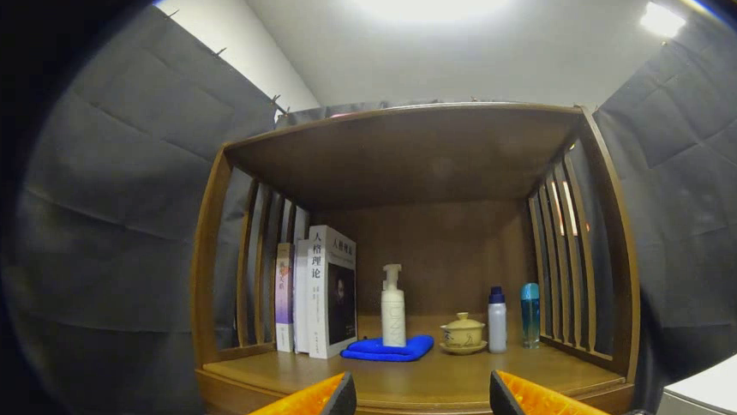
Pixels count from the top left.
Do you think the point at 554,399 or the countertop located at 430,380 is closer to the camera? point at 554,399
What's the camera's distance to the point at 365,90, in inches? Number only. 99.2
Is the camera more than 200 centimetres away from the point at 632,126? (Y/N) N
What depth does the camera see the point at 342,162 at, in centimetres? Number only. 46.6
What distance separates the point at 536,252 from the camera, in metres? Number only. 0.509
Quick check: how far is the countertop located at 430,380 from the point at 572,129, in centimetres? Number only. 44.0
